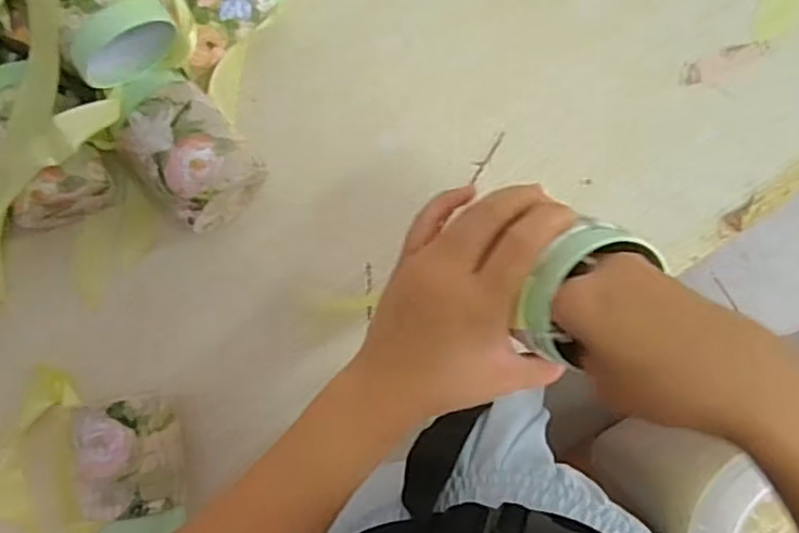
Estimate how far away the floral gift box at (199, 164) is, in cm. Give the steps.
Opposite edges: (139, 100), (237, 213)
Physical span ≈ 10.7 cm
Span in pixels = √((237 − 139)² + (213 − 100)²) = 150 px
Focal length ≈ 680 px
Distance from the camera = focal length × physical span / span in pixels = 680 × 10.7 / 150 = 48.5 cm
